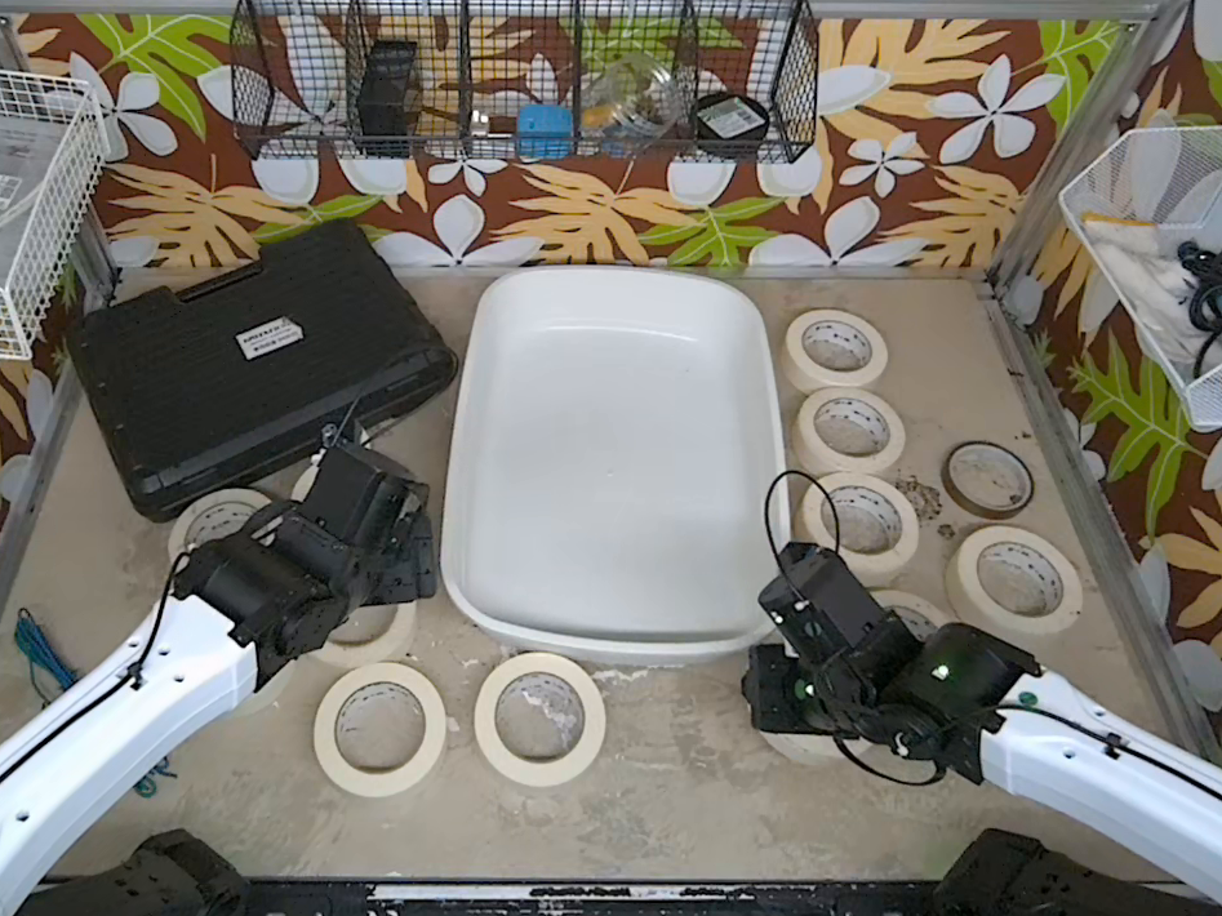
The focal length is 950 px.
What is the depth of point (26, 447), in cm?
110.2
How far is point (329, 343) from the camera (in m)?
1.07
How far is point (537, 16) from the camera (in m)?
0.96
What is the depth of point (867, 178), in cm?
116.7
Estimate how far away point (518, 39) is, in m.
0.99
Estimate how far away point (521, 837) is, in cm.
81.1
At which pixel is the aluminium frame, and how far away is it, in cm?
(26, 377), 110.2 cm
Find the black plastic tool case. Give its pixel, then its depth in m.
(315, 342), 1.068 m
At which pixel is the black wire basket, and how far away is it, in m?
(370, 56), 0.995 m
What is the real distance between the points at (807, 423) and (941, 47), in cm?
43.3
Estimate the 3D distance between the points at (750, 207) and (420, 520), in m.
0.67
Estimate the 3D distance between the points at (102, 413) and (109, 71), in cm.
38.0
